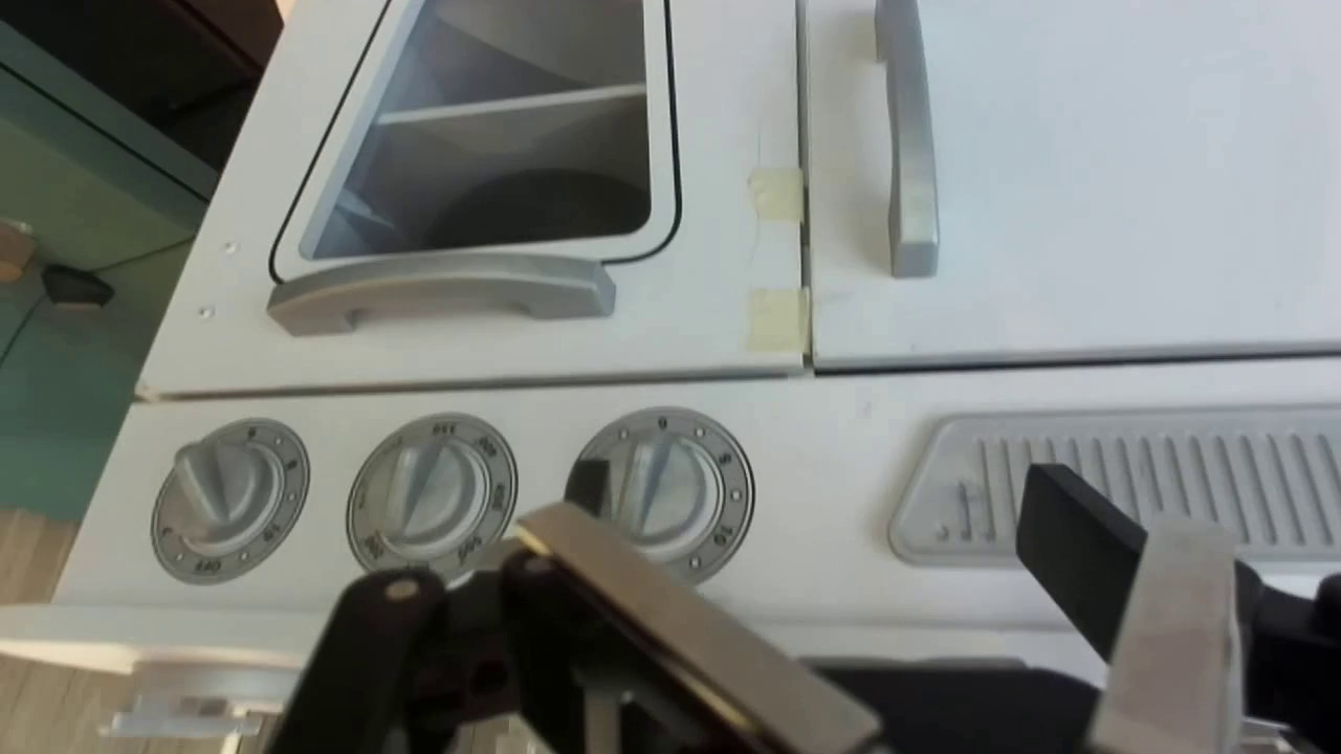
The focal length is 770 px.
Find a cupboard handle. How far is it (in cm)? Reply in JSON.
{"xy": [561, 286], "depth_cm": 24.1}
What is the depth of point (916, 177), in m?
0.227
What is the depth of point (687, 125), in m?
0.287
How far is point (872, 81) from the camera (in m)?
0.276
